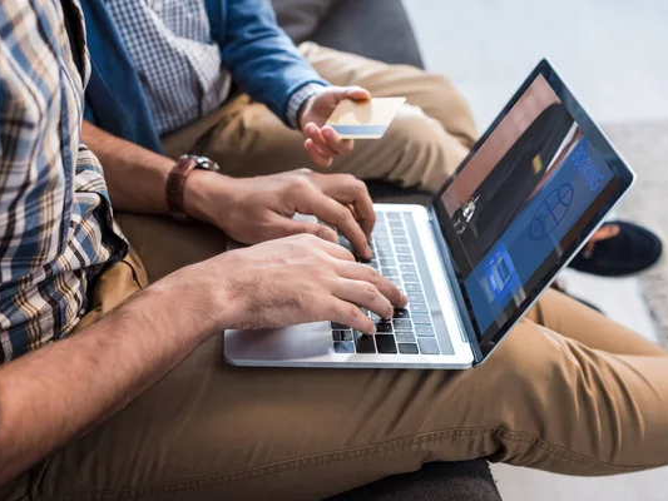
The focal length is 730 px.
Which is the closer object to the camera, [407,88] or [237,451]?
[237,451]

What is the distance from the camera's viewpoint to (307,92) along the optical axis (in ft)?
3.62

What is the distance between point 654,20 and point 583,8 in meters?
0.26

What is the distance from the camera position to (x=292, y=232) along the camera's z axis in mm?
920

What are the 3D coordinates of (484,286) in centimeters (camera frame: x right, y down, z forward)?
(17, 4, 84)

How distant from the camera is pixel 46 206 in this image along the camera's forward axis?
25.0 inches

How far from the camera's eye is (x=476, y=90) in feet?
7.63

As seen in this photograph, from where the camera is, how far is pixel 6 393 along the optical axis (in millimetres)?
589

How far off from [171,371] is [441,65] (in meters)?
1.93

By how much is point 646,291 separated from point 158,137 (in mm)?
1119

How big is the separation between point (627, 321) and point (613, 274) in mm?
105

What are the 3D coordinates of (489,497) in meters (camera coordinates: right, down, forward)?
(0.17, 0.27, 0.80)

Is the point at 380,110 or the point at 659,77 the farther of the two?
the point at 659,77

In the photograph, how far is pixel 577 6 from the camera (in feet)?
9.03

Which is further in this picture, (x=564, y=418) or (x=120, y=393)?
(x=564, y=418)

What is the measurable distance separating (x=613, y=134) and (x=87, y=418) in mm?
1838

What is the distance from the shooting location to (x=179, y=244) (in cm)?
101

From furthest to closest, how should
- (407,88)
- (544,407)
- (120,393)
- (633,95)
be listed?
1. (633,95)
2. (407,88)
3. (544,407)
4. (120,393)

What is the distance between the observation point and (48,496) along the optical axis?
28.2 inches

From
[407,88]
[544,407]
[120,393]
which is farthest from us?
[407,88]

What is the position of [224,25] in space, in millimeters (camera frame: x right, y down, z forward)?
(-187, -386, 1245)

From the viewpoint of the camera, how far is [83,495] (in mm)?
723

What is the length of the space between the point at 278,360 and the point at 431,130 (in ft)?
1.98
